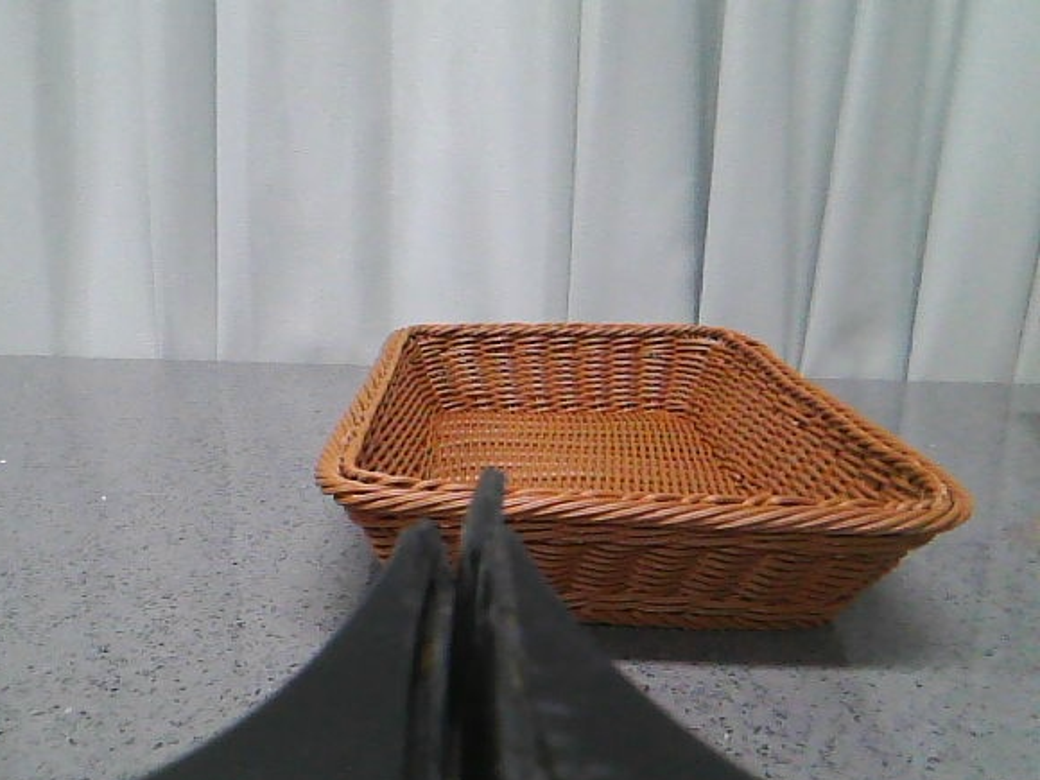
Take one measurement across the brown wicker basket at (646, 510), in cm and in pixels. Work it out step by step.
Actual size ≈ 24.0 cm
Opposite edges: (320, 459), (963, 489)
Size in pixels = √((963 - 320)² + (489 - 459)²) = 644 px
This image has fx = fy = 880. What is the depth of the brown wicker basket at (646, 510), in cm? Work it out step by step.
Distance from the camera = focal length · actual size / size in pixels = 880 · 24.0 / 644 = 32.8 cm
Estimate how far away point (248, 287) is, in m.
0.790
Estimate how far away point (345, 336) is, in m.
0.802
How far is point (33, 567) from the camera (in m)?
0.398
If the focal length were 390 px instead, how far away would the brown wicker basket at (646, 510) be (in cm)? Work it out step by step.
Distance from the camera = focal length · actual size / size in pixels = 390 · 24.0 / 644 = 14.5 cm
